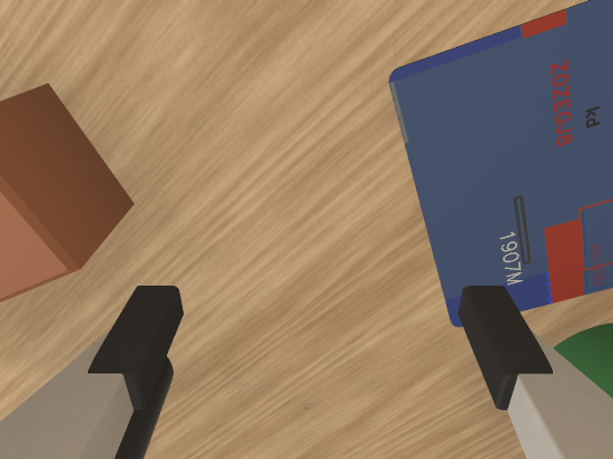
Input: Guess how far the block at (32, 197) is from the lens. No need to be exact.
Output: 0.09 m.
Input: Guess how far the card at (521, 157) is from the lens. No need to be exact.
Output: 0.12 m.
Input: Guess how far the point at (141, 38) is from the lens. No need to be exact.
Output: 0.11 m.
